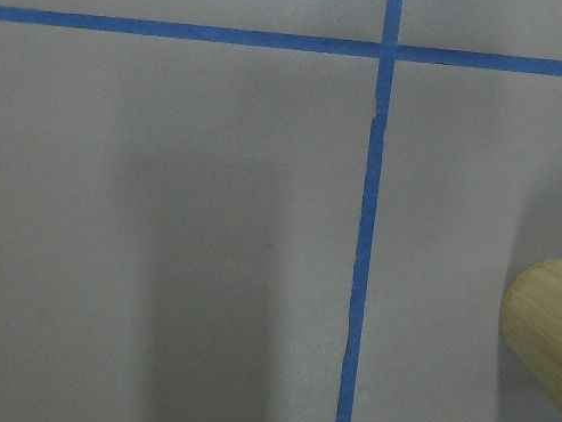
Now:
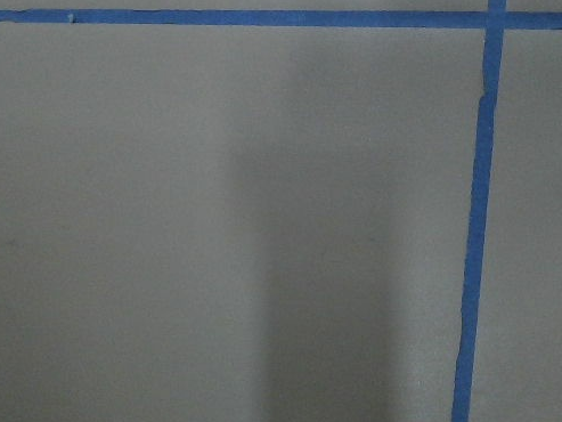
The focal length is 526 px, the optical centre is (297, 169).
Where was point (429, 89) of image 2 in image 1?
[328, 109]
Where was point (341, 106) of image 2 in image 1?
[247, 119]
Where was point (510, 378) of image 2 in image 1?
[389, 373]
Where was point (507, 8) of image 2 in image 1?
[399, 42]
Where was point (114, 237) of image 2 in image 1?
[10, 239]
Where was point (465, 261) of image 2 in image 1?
[354, 267]
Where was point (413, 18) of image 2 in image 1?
[316, 43]
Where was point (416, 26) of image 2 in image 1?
[319, 51]
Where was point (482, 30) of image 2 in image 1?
[376, 59]
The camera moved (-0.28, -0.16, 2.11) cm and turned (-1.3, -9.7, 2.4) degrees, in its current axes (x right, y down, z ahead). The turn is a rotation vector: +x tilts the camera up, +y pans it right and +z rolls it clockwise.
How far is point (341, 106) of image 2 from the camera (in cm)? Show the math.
Match in image 1: (247, 119)
Lens distortion: small
With the camera's turn undone = (247, 119) rotated by (1.3, 9.7, -2.4) degrees = (334, 107)
Shift in x = 334 − 341 = -7 px, too small to triangulate
Estimated depth ≈ 33.6 cm
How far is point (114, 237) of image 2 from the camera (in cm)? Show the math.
Match in image 1: (10, 239)
Lens distortion: small
With the camera's turn undone = (10, 239) rotated by (1.3, 9.7, -2.4) degrees = (120, 232)
Shift in x = 120 − 114 = 6 px, too small to triangulate
Estimated depth ≈ 38.0 cm
